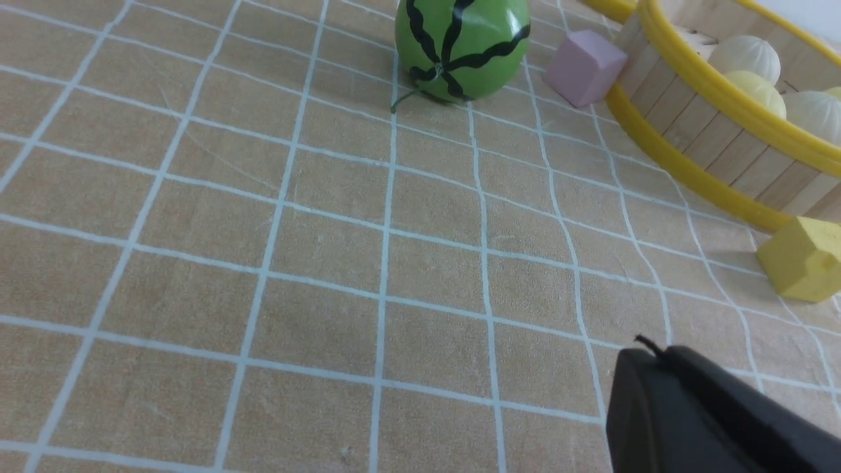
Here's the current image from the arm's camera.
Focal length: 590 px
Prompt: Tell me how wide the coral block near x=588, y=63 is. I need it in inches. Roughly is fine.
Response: 2 in.

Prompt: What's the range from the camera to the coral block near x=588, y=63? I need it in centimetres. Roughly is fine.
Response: 39 cm.

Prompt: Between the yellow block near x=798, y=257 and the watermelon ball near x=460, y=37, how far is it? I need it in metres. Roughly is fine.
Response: 0.23 m.

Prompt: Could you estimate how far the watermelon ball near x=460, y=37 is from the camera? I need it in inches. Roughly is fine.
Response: 12 in.

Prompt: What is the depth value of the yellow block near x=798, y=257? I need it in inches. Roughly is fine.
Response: 13 in.

